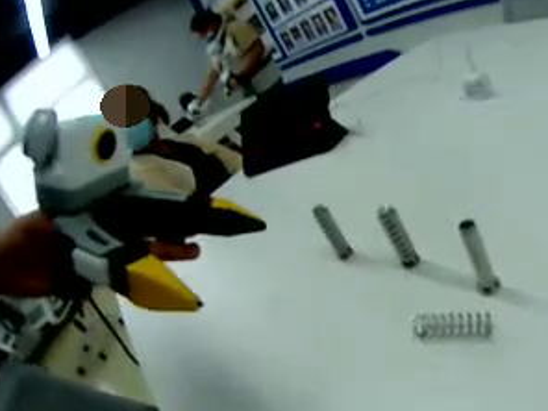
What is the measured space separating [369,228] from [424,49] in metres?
0.908

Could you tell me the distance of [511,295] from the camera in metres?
0.214

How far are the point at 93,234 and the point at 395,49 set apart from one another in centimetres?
291.1

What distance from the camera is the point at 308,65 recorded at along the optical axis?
11.892 feet

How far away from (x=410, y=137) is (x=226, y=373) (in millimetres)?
393

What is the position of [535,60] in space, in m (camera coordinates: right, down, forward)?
(0.442, -0.280, 0.546)

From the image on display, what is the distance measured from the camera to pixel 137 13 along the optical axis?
4.212 metres

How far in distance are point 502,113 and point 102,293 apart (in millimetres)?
4011

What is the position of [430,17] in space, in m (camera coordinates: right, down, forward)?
(0.953, -1.302, 2.256)

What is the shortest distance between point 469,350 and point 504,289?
53mm

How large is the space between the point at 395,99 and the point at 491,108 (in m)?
0.277

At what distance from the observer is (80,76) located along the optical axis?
3.982m

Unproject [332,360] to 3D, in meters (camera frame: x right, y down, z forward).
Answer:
(0.039, 0.113, 0.267)

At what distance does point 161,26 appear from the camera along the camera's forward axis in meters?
4.375

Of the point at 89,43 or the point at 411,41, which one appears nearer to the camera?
the point at 411,41

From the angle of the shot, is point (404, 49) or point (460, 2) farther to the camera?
point (404, 49)

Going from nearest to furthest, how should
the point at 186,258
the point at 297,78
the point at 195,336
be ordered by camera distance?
the point at 186,258 < the point at 195,336 < the point at 297,78

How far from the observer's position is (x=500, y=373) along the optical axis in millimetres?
176

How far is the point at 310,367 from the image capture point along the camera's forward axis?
274mm

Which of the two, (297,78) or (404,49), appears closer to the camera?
(404,49)

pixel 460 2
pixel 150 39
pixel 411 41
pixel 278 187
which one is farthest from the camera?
pixel 150 39

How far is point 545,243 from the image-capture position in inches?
9.05

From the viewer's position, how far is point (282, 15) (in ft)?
11.112
